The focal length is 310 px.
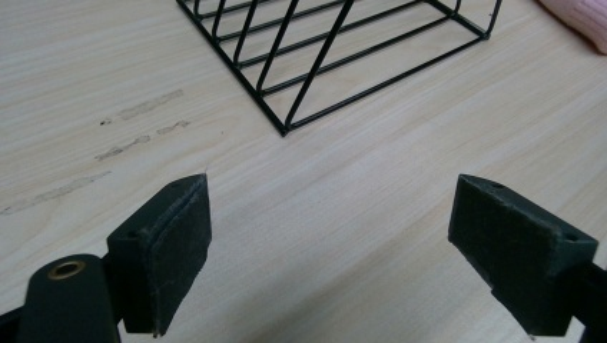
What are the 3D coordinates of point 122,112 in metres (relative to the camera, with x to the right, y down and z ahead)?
(-0.111, -0.036, 0.188)

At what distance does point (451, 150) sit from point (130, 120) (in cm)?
19.3

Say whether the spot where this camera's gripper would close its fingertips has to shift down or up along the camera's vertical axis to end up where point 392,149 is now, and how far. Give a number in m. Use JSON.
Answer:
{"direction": "up", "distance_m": 0.021}

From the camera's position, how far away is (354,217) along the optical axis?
0.16 meters

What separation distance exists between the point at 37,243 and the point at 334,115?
168 millimetres

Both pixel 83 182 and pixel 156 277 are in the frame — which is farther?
pixel 83 182

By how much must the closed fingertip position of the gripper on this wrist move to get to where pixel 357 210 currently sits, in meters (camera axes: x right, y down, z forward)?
(0.018, 0.013, 0.049)

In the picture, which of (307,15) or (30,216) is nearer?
(30,216)

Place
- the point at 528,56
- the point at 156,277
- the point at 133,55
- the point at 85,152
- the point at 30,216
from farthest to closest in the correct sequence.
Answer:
the point at 528,56
the point at 133,55
the point at 85,152
the point at 30,216
the point at 156,277

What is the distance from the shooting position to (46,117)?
0.18 m

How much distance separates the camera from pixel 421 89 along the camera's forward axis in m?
0.21

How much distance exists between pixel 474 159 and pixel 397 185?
0.05 metres

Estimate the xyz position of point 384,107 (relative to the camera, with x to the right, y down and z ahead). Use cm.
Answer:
(5.2, -4.2, 20.2)

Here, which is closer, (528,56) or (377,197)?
(377,197)

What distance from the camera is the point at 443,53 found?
23.5 cm

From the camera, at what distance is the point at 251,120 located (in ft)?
0.62

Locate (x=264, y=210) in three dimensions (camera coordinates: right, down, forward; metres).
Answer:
(-0.020, 0.020, 0.160)

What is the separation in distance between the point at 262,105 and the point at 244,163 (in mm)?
43

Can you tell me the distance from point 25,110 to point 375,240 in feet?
0.71

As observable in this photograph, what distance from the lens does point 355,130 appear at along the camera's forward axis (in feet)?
0.62

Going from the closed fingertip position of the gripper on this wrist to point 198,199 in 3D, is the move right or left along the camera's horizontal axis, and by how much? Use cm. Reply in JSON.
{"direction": "left", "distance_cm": 3.8}

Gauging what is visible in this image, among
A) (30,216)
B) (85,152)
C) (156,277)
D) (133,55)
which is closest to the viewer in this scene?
(156,277)

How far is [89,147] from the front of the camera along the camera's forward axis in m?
0.17

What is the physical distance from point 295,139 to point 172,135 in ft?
0.24

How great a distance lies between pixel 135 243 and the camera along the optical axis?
0.06 meters

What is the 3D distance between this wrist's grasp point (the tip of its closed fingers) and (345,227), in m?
0.05

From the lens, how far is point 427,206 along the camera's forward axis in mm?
165
